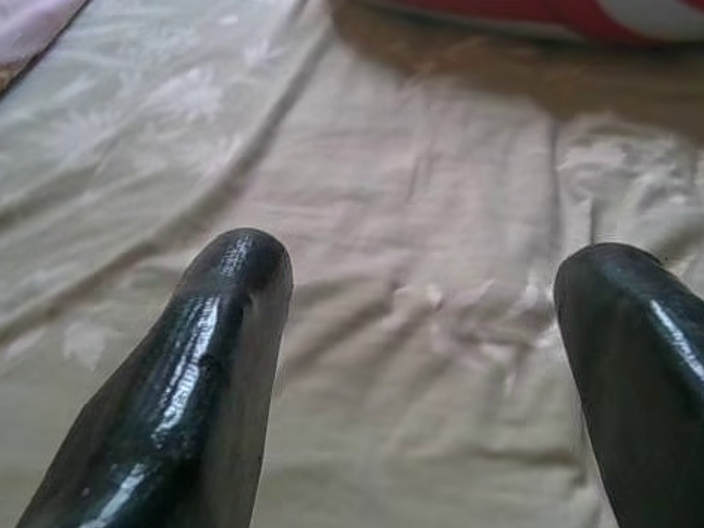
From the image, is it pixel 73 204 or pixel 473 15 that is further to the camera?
pixel 473 15

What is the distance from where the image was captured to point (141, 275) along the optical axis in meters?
0.45

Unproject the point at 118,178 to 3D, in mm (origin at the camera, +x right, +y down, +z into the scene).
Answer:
(-198, -72, 518)

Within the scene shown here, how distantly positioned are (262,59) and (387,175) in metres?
0.23

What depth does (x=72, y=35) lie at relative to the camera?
2.199ft

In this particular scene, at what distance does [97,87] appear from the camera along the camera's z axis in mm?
607

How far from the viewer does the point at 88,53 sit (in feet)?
2.12

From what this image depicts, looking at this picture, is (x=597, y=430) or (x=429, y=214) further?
(x=429, y=214)

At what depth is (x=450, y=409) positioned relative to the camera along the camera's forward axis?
14.94 inches

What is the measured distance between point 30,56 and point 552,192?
0.54m

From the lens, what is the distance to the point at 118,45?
661mm

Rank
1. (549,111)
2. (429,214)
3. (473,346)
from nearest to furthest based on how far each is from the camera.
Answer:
(473,346) → (429,214) → (549,111)

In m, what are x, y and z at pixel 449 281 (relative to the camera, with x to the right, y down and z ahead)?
(0.071, 0.013, 0.444)

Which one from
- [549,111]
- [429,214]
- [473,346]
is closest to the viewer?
[473,346]

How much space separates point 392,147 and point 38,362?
0.33 metres

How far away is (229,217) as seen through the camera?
19.28 inches

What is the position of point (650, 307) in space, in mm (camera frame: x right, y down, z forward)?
(38, 6, 75)

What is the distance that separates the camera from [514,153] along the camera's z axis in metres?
0.55

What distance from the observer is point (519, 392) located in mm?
385

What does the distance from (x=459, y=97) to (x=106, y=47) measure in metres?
0.39

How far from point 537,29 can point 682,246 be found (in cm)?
30.9

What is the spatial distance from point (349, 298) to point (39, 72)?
428 millimetres

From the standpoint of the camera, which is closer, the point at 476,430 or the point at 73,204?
the point at 476,430
